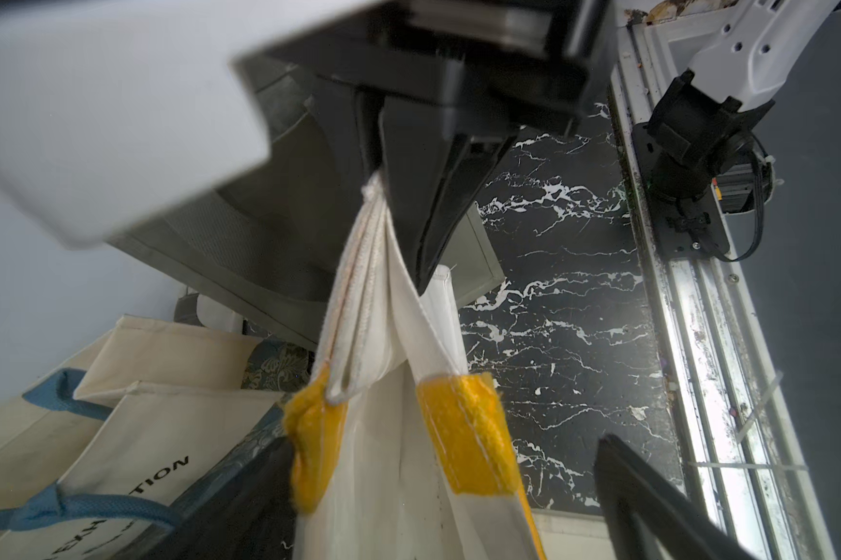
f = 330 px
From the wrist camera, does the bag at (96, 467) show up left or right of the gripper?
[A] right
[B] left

B

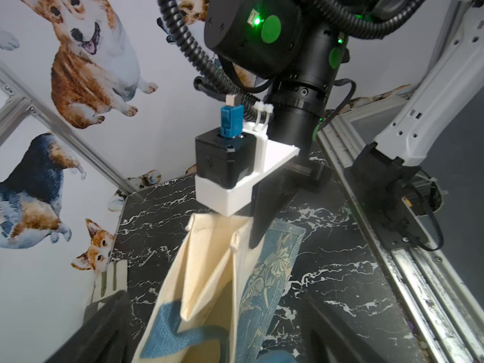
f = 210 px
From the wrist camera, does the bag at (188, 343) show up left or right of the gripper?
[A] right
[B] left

B

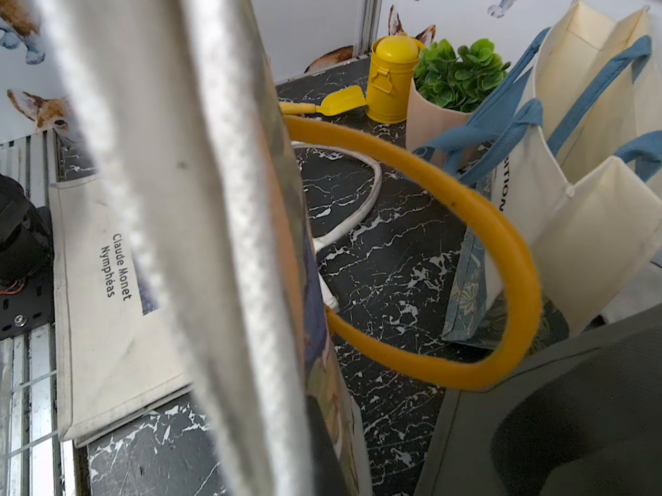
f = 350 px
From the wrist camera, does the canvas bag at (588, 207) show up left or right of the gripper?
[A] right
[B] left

A

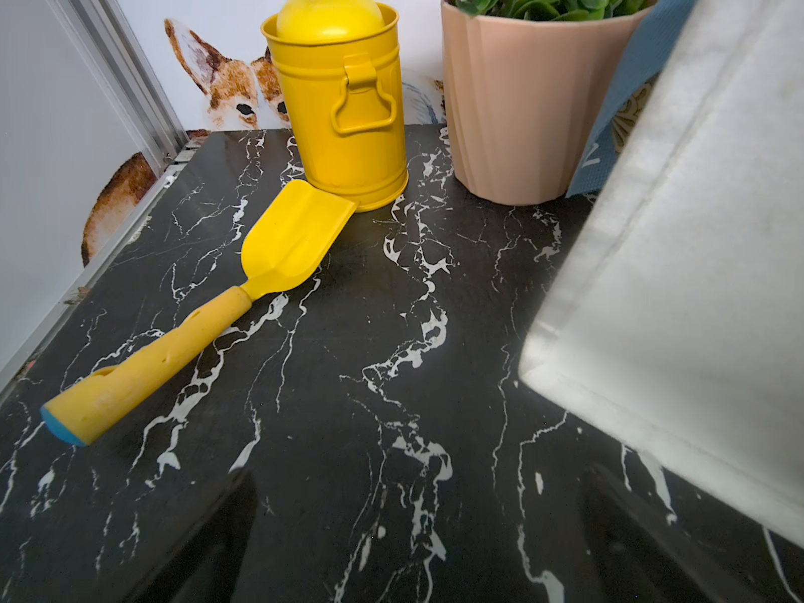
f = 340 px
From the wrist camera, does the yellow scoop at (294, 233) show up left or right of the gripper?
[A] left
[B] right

A

